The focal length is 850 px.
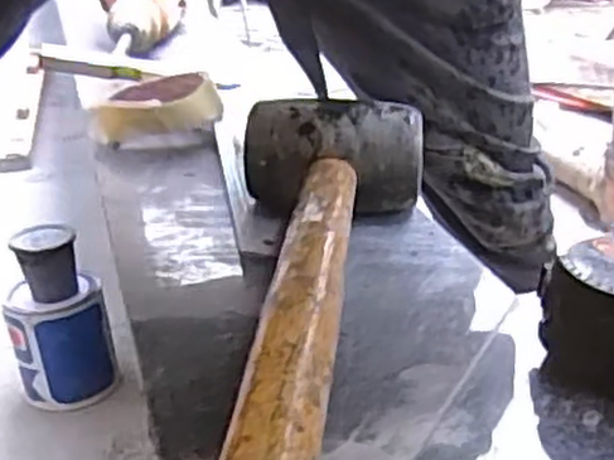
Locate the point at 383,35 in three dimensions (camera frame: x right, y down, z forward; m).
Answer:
(0.058, -0.143, 0.643)

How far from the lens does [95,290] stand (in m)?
0.95

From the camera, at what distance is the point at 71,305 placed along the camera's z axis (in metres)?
0.93

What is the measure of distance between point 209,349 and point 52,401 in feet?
2.07

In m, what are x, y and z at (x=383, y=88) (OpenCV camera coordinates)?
(0.062, -0.112, 0.686)

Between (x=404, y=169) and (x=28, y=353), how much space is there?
1.953 feet

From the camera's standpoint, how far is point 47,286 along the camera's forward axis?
91.7 centimetres

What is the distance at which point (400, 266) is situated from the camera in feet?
1.42

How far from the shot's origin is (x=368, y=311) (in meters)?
0.39

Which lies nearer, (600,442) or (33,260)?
(600,442)

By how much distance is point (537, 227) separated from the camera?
812 mm

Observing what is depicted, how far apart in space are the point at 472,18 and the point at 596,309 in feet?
1.27

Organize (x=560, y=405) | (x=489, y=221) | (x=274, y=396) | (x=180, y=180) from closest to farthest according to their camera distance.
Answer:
1. (x=274, y=396)
2. (x=560, y=405)
3. (x=180, y=180)
4. (x=489, y=221)

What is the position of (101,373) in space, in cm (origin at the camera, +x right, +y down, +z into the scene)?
(-22.8, 16.1, 96.0)

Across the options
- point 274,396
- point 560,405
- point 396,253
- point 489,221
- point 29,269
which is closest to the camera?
point 274,396

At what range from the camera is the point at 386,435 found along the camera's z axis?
30.1cm

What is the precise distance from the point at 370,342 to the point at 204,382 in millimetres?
72

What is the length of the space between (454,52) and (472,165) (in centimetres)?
10.5

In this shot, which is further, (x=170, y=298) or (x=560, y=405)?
(x=170, y=298)

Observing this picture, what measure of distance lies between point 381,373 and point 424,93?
385mm

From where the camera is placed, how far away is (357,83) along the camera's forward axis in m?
0.69

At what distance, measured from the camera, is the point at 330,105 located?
0.47m

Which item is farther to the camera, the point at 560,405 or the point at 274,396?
the point at 560,405
